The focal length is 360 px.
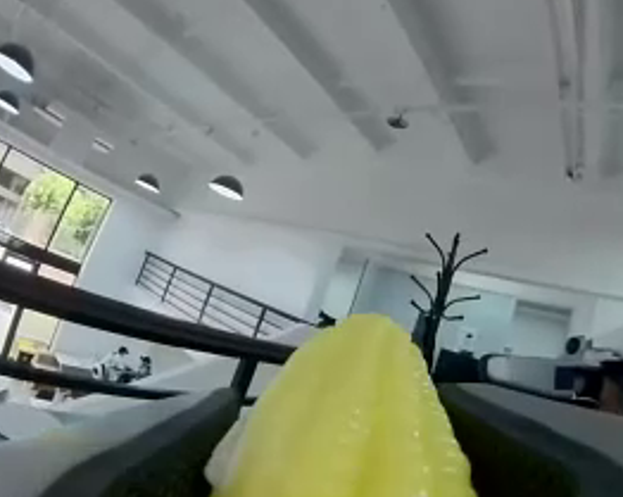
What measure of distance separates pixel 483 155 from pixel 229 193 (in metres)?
3.332

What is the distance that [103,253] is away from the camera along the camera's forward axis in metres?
6.582

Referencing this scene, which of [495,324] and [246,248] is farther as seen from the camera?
[246,248]

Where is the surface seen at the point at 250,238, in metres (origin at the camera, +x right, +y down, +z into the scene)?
(-1.032, -0.156, 6.079)

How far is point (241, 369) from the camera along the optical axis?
1223 mm

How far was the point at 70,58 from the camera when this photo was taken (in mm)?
4750

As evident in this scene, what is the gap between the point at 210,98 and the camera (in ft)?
16.408

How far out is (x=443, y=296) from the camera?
1.524m

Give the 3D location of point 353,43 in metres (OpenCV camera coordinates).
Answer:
(0.400, -2.040, 3.225)

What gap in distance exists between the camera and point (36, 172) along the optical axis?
6.023 metres

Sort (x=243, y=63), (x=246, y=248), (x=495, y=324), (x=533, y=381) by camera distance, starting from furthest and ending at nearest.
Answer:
1. (x=246, y=248)
2. (x=495, y=324)
3. (x=243, y=63)
4. (x=533, y=381)

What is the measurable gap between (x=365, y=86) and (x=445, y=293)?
3.093 metres

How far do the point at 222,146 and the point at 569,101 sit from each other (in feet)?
16.846

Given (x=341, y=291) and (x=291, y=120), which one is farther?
(x=341, y=291)

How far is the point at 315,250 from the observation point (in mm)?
5416

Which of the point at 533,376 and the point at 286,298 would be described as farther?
the point at 286,298

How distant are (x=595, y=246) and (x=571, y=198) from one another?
0.614 meters

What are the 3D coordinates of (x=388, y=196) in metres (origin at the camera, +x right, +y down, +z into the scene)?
(1.055, -0.712, 4.784)

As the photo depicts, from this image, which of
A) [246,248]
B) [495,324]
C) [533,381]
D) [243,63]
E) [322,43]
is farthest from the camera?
[246,248]

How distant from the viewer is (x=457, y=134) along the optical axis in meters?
3.511

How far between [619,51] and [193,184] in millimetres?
6841

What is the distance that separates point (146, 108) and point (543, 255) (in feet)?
20.916

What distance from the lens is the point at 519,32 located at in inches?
87.66
